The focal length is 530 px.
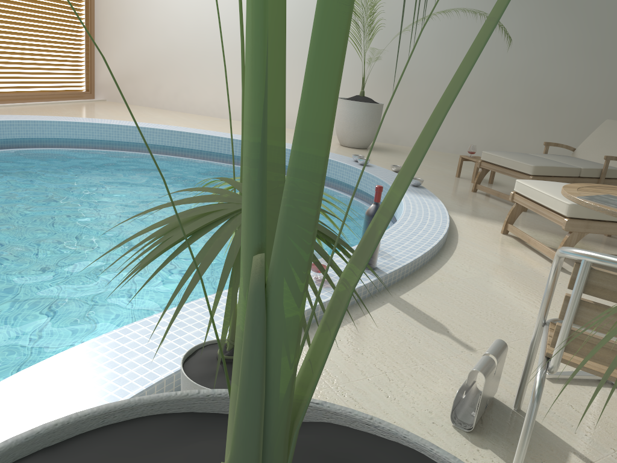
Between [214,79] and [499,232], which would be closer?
[499,232]

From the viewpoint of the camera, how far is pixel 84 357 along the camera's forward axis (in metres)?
1.71

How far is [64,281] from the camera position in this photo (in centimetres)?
298

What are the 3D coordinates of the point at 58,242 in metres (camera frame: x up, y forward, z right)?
(-0.07, 3.52, -1.64)

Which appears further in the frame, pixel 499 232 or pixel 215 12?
pixel 215 12

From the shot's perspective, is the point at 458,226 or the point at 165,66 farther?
the point at 165,66

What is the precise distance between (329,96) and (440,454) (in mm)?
522

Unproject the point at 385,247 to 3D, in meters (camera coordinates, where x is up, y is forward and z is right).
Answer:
(-0.09, 3.15, 0.46)

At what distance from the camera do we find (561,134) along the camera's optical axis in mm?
7794

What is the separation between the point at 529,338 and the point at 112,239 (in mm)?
2708

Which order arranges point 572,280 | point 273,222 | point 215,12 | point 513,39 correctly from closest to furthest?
1. point 273,222
2. point 572,280
3. point 513,39
4. point 215,12

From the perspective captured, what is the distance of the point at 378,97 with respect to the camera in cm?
829

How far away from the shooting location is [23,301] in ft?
8.88

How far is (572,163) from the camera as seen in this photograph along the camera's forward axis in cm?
522

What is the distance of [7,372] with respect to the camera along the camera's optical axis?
2138 millimetres

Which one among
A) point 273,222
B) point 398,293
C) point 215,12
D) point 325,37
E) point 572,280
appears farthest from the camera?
point 215,12

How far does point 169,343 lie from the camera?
1847 mm

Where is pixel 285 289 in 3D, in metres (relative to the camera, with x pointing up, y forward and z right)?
(-0.03, 0.28, -0.01)

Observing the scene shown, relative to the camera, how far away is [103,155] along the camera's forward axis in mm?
6292

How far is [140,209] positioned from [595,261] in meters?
3.81

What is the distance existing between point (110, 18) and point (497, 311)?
863cm

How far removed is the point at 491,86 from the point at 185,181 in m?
4.88

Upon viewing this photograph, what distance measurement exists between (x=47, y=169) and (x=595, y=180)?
5.38m
